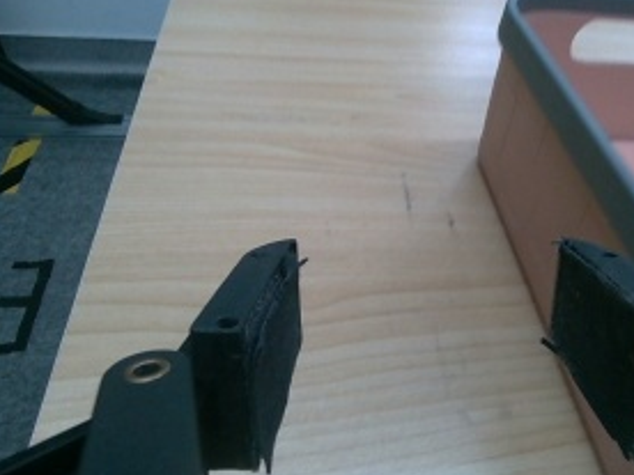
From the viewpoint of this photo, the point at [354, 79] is 34.5 centimetres away.
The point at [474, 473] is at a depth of 16.9 centimetres.
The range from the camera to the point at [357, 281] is 22.6 centimetres.
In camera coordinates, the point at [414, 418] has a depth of 18.2 centimetres.
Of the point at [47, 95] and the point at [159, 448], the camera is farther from the point at [47, 95].
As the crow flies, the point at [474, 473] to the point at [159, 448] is 14.8 centimetres.
